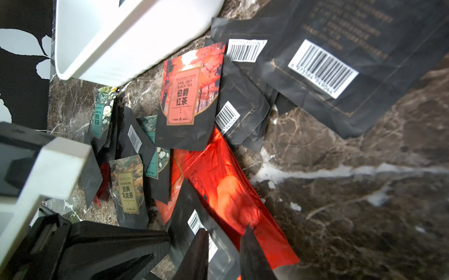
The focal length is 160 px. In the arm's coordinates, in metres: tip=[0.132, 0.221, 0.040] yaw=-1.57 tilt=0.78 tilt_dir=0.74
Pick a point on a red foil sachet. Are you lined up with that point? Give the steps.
Red foil sachet: pixel (230, 194)
Going straight down, the gripper lands at: (235, 224)
Error right in the image ≈ -0.004 m
Error up in the image ≈ 0.018 m
Image right, in the arm's axes = (cos(yaw), sin(yaw)) = (cos(-1.57), sin(-1.57)) = (0.001, -1.000)
Image up, in the arm's axes = (-sin(yaw), cos(yaw)) = (1.000, 0.001)
Move = error right · image right + error up · image up = -0.004 · (0.001, -1.000) + 0.018 · (1.000, 0.001) = (0.018, 0.004) m
Goal = tip + move = (0.132, 0.221) + (0.018, 0.004) = (0.150, 0.225) m
Length of the move = √(0.018² + 0.004²) = 0.018 m
Lined up (within 0.02 m)? 0.018 < 0.02, so yes
